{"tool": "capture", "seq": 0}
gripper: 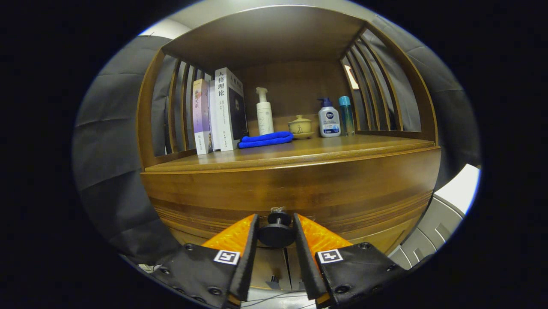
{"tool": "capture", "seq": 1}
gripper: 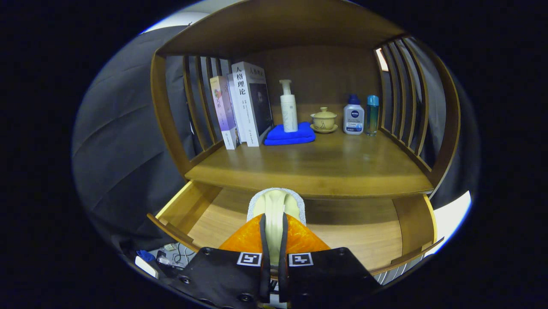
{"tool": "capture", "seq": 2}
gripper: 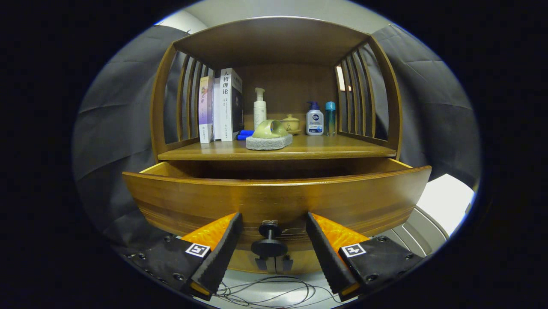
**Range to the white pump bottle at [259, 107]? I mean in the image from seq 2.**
The white pump bottle at [259, 107] sits 44.3 cm from the camera.

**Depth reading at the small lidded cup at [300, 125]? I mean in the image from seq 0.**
The small lidded cup at [300, 125] appears at a camera distance of 39.6 cm.

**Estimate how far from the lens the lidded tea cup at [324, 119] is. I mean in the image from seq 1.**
The range from the camera to the lidded tea cup at [324, 119] is 37.8 cm.

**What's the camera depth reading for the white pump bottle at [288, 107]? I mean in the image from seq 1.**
Relative to the camera, the white pump bottle at [288, 107] sits at a depth of 37.7 cm.

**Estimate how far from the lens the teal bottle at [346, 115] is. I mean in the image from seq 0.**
The teal bottle at [346, 115] lies at roughly 37.5 cm from the camera.

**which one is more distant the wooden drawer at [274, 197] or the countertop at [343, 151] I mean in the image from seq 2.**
Of the wooden drawer at [274, 197] and the countertop at [343, 151], the one sitting further away is the countertop.

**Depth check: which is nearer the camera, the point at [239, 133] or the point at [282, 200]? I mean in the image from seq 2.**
The nearer to the camera, of the point at [239, 133] and the point at [282, 200], is the point at [282, 200].

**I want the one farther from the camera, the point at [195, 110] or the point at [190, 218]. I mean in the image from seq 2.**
Between the point at [195, 110] and the point at [190, 218], the more distant from the lens is the point at [195, 110].

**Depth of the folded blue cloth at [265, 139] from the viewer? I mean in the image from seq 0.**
The estimated depth of the folded blue cloth at [265, 139] from the camera is 34.6 cm.

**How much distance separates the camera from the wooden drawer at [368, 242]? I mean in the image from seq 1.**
The wooden drawer at [368, 242] sits 18.5 cm from the camera.

